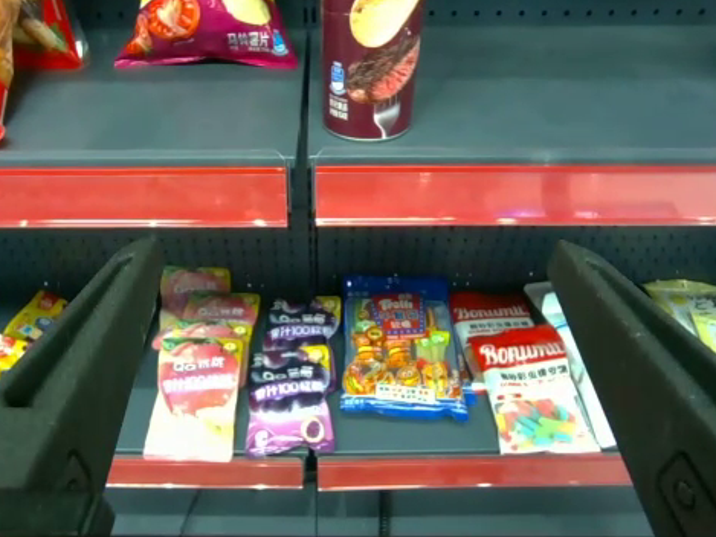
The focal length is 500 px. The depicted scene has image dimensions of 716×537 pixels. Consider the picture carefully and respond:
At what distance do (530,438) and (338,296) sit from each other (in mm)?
337

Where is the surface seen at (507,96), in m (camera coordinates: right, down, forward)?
(0.121, -0.138, 0.412)

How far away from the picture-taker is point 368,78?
0.327 metres

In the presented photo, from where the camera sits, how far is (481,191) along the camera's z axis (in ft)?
1.099

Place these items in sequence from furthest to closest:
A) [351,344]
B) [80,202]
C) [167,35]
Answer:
1. [351,344]
2. [167,35]
3. [80,202]

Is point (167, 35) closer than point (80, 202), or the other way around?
point (80, 202)

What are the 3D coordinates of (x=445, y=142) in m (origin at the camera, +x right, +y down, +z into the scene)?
(0.059, -0.085, 0.342)

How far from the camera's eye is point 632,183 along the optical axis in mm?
342

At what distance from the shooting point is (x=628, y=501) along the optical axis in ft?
3.352

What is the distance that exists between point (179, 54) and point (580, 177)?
1.195ft

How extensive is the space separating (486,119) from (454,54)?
159 mm

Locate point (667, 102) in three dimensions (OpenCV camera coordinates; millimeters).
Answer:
(243, -130, 409)

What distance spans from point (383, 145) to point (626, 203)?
167 mm

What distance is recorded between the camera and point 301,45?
20.42 inches

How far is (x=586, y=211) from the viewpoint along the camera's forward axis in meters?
0.345

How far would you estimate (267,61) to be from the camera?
45.6 cm

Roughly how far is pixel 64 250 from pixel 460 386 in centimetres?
61.6

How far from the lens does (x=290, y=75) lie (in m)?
0.445

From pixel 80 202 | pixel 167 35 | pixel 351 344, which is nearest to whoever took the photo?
pixel 80 202

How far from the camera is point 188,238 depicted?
73.4cm

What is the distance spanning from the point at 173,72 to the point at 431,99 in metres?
0.242

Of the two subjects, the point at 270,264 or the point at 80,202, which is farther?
the point at 270,264

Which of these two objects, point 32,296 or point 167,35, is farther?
point 32,296
